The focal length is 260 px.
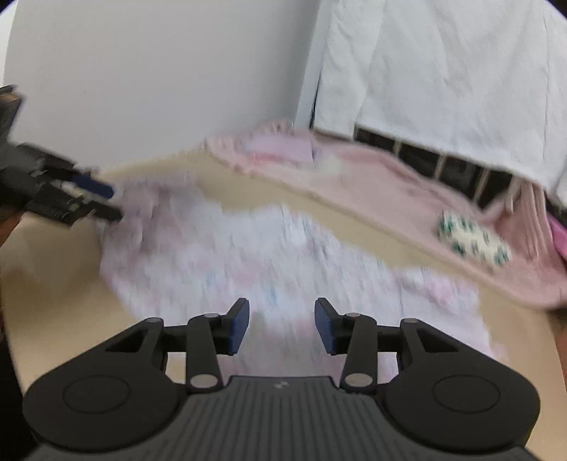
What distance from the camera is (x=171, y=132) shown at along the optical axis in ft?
1.733

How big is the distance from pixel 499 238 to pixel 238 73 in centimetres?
69.8

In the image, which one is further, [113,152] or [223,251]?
[113,152]

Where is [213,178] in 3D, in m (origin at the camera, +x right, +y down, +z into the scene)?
(-0.132, -0.121, 0.481)

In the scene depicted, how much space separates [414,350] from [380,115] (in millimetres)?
677

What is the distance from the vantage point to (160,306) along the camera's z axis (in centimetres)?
20.8

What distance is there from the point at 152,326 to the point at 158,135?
0.547 m

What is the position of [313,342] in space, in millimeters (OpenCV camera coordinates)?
(25, 82, 208)

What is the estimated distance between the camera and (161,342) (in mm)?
76

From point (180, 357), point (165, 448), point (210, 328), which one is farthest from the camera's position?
point (180, 357)

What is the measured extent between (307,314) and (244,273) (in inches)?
3.09

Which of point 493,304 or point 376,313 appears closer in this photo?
point 376,313

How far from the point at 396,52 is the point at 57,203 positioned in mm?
732

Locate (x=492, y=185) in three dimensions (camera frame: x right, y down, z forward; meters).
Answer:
(0.551, -0.148, 0.531)

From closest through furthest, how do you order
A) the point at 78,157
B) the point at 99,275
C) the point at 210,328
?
1. the point at 210,328
2. the point at 99,275
3. the point at 78,157

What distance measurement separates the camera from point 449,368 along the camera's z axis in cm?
5.5

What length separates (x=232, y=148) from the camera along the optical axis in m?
0.615

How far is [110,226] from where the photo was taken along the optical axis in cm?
28.1

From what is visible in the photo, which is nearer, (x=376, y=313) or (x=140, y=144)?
(x=376, y=313)

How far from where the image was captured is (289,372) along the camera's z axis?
0.179m

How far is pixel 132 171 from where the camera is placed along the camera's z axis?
453 mm

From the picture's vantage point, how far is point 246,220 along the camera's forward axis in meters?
0.357

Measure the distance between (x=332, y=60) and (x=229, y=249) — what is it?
23.54 inches
